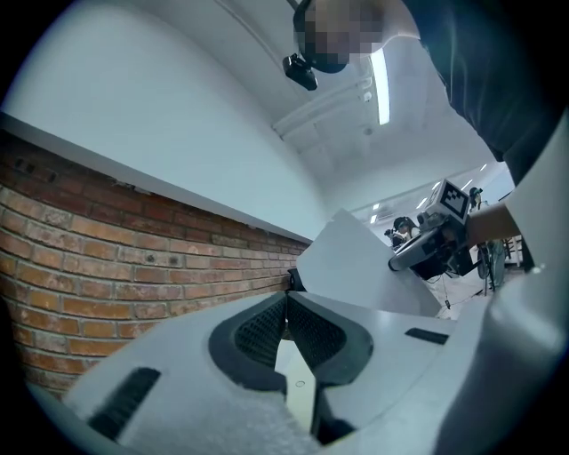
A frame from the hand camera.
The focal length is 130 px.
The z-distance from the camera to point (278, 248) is 1067mm.
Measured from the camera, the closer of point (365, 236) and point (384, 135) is point (365, 236).
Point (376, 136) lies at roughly 1923mm from the camera.
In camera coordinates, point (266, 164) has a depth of 1005mm.
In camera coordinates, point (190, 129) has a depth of 450mm.
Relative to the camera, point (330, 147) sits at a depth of 2237mm.
